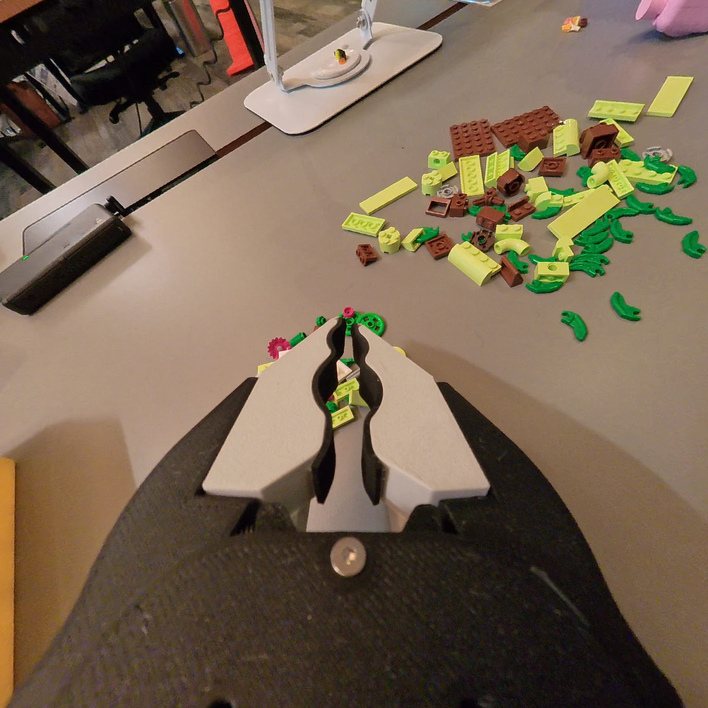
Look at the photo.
Prompt: In three-dimensional space, how far apart are the spot at x=63, y=358 and the spot at x=337, y=3?
Response: approx. 373.0 cm

Prompt: In this picture, how far from the camera is the spot at x=406, y=666?
Response: approx. 3.9 cm

Prompt: What's the distance to the spot at x=678, y=382 from the camera position?
Response: approx. 14.4 cm

Prompt: What's the z-distance of the spot at x=246, y=193 from the camera?
Response: approx. 30.5 cm

